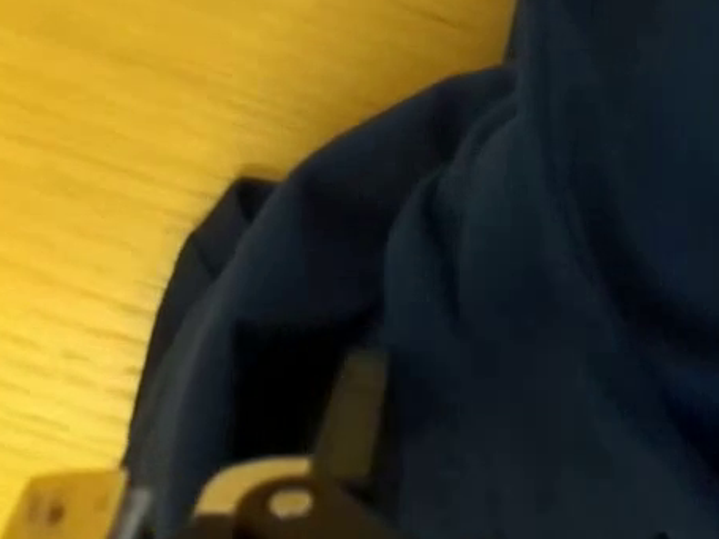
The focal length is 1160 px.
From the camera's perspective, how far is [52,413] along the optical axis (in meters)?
0.266

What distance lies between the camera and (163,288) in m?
0.250

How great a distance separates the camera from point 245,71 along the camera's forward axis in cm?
23.1

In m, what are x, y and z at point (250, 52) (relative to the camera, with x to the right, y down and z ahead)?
(-0.021, -0.042, 0.229)

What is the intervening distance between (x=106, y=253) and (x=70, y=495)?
5.46 inches

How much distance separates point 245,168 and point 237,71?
0.064ft

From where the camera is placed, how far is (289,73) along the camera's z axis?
0.753 ft

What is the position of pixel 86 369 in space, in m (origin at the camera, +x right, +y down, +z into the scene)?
(-0.058, 0.022, 0.261)

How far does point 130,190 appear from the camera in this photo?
24.4 cm

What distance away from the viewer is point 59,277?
25.4 centimetres

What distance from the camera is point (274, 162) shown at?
0.776ft

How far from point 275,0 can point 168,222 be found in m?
0.052

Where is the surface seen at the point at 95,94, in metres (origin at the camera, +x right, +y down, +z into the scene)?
(-0.051, -0.035, 0.238)

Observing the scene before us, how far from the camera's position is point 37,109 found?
9.50 inches

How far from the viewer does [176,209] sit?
9.60 inches
